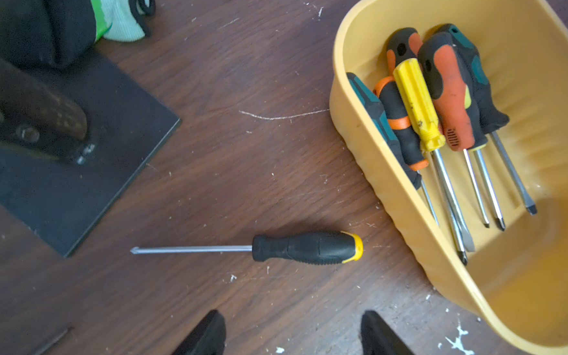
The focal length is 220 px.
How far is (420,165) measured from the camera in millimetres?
183

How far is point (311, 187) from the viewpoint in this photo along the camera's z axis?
196 mm

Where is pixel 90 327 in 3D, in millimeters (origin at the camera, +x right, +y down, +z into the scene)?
(-153, 110, 169)

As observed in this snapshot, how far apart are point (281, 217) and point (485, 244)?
0.19 m

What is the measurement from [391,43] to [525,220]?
19.7 centimetres

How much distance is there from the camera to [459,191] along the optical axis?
0.20m

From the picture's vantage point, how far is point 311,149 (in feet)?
0.66

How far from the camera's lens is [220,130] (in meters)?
0.20

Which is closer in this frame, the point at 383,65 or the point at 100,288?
the point at 100,288

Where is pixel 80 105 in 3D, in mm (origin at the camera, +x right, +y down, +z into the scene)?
(-176, -58, 198)

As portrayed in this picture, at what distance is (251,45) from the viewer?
22.0 centimetres

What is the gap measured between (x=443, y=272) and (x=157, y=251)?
21.5 cm

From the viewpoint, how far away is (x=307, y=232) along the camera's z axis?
0.17m

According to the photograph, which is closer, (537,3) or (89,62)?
(537,3)

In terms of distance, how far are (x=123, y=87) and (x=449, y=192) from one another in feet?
0.99

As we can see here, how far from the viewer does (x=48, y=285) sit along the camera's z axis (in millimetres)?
174

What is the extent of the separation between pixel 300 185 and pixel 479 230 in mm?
169

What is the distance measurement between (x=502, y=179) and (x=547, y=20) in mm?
118

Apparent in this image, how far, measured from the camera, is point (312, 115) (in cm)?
20.9

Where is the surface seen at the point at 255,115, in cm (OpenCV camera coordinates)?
(-2.6, -5.3, 20.7)
